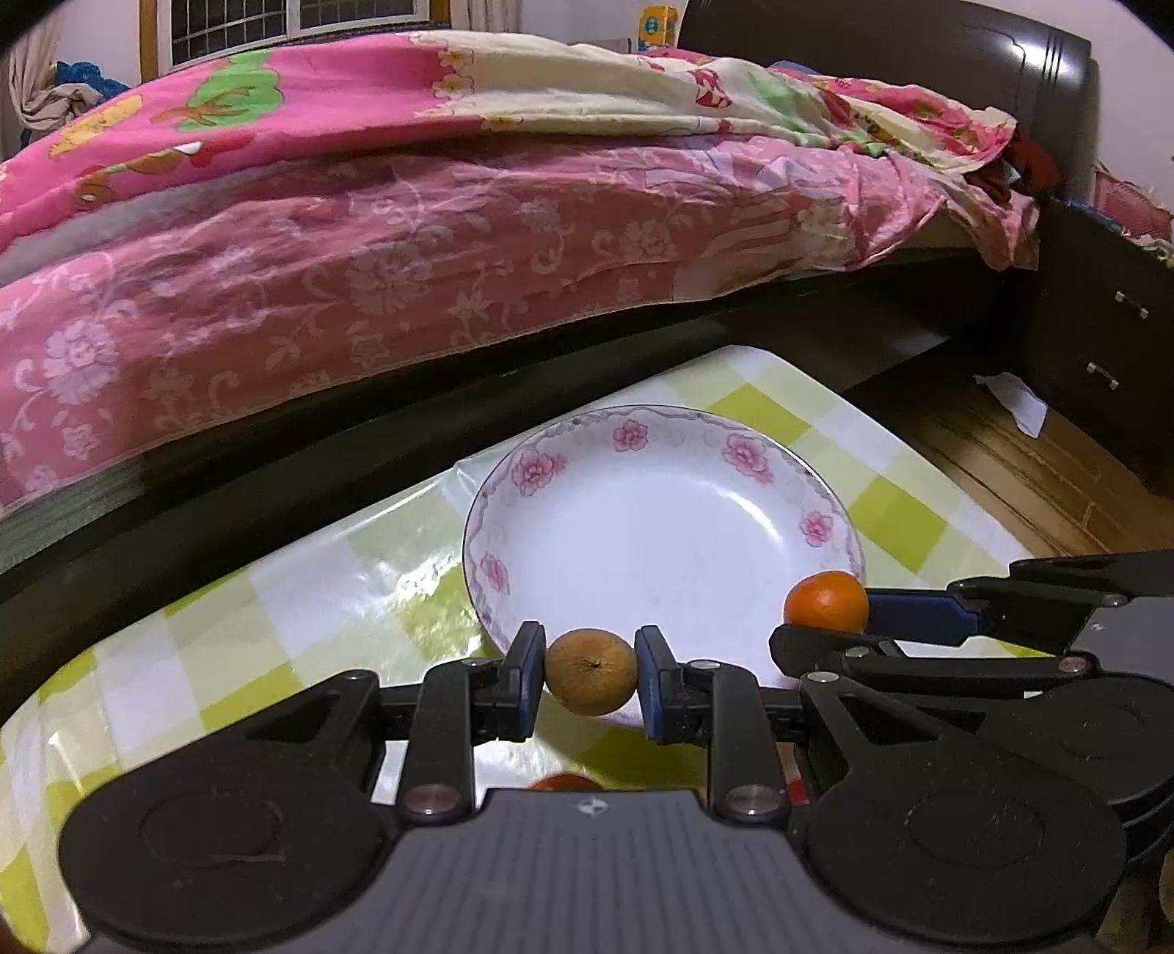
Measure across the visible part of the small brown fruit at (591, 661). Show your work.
Actual span ~ 2.4 cm
Endpoints: (591, 628), (591, 717)
Span in the image = 717 - 628 = 89 px
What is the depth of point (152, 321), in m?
0.179
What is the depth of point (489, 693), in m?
0.107
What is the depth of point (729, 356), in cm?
38.7
